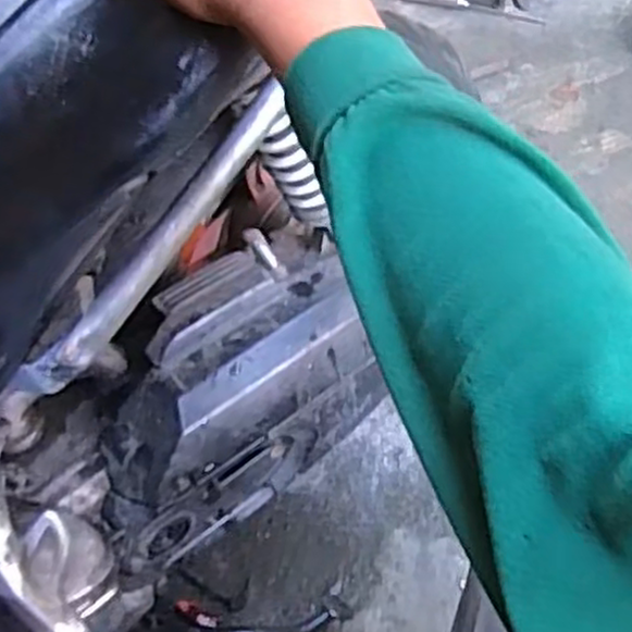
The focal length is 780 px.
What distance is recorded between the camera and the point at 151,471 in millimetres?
608

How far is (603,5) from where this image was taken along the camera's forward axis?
1.407 m

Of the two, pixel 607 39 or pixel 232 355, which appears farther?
pixel 607 39

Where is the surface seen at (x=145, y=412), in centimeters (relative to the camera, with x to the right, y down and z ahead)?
(-11.8, 6.5, 61.2)

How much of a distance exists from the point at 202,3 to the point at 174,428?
34.9 centimetres

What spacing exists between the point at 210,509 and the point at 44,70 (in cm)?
40.6

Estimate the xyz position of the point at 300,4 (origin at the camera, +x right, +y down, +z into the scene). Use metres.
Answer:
(-0.007, -0.128, 0.311)

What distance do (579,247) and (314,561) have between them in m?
0.749

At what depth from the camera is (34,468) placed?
2.052ft

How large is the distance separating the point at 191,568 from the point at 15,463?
37.5cm

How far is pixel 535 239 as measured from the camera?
0.251 metres

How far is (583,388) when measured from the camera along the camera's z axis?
22.6 centimetres

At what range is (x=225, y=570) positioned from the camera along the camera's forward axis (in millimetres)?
942

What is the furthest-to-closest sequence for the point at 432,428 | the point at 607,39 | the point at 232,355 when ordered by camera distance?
the point at 607,39 > the point at 232,355 > the point at 432,428

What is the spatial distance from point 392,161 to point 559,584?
0.146 metres

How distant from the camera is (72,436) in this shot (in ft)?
2.106

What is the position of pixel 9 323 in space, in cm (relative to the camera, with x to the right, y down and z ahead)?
(-15.6, 0.0, 44.9)

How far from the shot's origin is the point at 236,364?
0.626 m

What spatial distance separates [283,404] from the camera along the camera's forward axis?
25.17 inches

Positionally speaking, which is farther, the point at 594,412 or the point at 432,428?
the point at 432,428

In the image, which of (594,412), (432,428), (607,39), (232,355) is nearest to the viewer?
(594,412)

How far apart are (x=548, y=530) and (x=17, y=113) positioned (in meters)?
0.298
